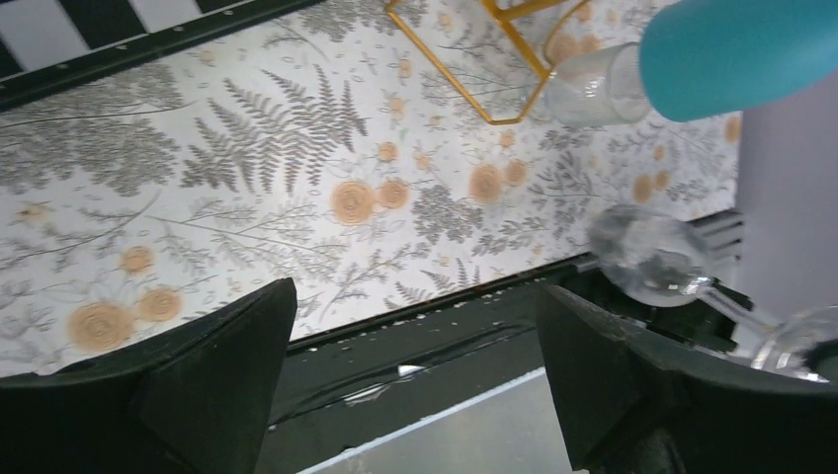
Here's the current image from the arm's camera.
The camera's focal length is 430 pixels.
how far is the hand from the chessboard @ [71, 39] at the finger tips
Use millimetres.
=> Looks like 283 millimetres.
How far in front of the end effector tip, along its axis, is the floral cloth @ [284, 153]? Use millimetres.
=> Something like 200 millimetres.
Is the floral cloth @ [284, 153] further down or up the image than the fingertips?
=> The floral cloth @ [284, 153] is further up in the image.
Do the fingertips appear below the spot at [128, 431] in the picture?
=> No.
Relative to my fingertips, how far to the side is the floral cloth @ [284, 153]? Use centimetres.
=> That's 11.2 centimetres left.
